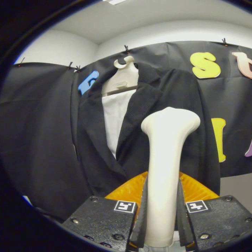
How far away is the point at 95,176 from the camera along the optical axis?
29.5 cm

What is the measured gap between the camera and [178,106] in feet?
0.717

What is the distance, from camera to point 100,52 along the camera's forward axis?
1.006 meters

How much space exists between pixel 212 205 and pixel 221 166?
70.6 cm

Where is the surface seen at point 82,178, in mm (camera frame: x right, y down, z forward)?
(-470, 546, 914)

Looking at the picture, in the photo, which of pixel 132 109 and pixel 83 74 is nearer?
pixel 132 109

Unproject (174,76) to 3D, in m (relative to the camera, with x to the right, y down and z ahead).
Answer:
(0.114, -0.148, 0.243)

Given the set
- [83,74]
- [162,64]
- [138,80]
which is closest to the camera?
[138,80]

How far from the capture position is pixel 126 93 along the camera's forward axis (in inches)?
10.88

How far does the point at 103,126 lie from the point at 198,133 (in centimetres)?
23.1

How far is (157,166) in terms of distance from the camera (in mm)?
106

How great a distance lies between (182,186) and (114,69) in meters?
0.379

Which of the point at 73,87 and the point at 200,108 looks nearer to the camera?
the point at 200,108

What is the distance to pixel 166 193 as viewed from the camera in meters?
0.080

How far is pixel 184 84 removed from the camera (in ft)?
0.736

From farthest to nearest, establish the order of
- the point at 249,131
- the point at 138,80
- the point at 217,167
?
the point at 249,131, the point at 138,80, the point at 217,167

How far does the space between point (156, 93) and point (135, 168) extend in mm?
205

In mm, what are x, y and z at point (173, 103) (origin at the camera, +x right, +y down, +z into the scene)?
(101, -57, 225)

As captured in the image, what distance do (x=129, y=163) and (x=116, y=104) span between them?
169mm

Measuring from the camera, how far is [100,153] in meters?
0.273

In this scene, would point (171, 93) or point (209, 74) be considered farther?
point (209, 74)

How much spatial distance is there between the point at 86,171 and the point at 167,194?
0.308 m

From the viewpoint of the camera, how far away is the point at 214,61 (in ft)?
1.455
